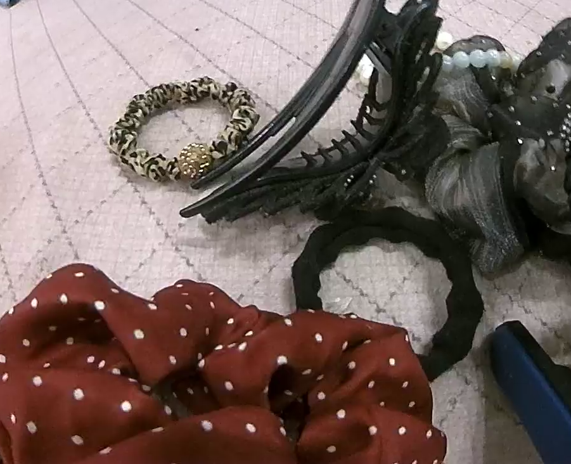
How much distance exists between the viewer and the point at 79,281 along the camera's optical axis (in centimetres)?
7.8

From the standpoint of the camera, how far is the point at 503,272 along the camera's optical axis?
4.37 inches

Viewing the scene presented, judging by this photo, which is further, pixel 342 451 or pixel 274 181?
pixel 274 181

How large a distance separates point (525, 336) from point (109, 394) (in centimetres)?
9.9

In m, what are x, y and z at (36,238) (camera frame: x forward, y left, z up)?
(0.135, 0.102, -0.004)

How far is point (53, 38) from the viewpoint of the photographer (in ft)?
0.750

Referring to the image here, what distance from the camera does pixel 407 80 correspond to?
0.340ft

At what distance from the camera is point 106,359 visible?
76 mm

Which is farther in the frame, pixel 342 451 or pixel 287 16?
pixel 287 16

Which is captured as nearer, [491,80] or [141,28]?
[491,80]

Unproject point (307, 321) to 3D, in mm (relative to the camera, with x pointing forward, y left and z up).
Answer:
(88, -5, -21)

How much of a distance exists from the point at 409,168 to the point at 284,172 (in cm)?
3.8

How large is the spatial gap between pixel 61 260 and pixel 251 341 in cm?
9.0

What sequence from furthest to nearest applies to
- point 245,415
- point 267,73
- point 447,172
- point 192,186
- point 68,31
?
1. point 68,31
2. point 267,73
3. point 192,186
4. point 447,172
5. point 245,415

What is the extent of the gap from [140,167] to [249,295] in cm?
6.7

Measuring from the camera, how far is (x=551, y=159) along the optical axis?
83mm

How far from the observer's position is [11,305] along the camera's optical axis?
0.120m

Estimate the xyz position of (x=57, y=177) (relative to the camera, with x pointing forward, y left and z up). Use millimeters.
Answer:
(150, 102, 22)

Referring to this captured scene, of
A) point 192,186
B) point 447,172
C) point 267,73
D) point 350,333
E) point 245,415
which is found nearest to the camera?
point 245,415

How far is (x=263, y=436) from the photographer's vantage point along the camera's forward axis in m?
0.064

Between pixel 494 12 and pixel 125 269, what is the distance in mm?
252

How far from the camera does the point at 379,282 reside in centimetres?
11.5

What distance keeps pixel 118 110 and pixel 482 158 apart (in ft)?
0.519
